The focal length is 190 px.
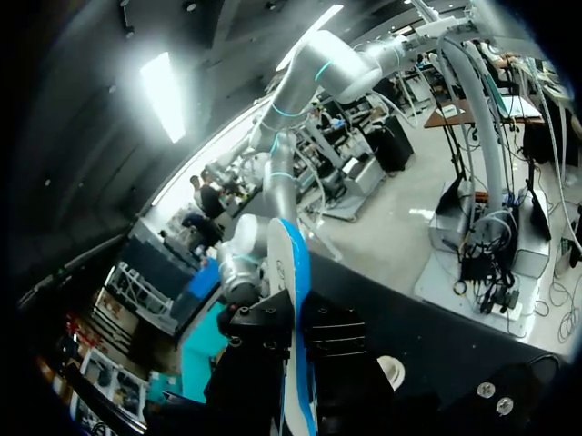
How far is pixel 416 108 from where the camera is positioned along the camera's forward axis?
258.2 centimetres

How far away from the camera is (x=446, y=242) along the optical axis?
832 mm

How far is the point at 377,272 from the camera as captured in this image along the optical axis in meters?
1.303

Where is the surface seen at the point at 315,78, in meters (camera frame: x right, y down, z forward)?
(0.040, -0.314, 0.328)

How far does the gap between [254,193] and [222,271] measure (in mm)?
2300

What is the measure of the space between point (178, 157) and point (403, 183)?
450.7 cm

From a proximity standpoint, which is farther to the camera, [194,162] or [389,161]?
[194,162]

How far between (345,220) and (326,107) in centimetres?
139.0

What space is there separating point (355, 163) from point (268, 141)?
153.9 centimetres

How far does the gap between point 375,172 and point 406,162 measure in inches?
17.48

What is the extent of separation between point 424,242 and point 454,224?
43.4 cm

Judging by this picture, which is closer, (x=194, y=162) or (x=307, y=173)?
(x=307, y=173)

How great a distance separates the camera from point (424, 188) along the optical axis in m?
1.490

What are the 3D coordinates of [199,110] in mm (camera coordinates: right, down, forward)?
(-1936, -2268, 2992)

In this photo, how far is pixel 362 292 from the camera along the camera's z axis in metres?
0.464

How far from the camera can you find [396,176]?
6.239 ft

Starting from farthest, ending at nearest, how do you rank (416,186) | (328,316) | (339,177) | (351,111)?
(339,177)
(351,111)
(416,186)
(328,316)

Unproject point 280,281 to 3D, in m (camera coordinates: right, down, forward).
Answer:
(-0.011, 0.039, 0.127)

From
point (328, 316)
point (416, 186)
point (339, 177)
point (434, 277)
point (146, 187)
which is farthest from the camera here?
point (146, 187)

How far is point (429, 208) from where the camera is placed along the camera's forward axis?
130.9 cm

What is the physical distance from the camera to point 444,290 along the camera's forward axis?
0.785m

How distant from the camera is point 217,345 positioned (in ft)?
2.038
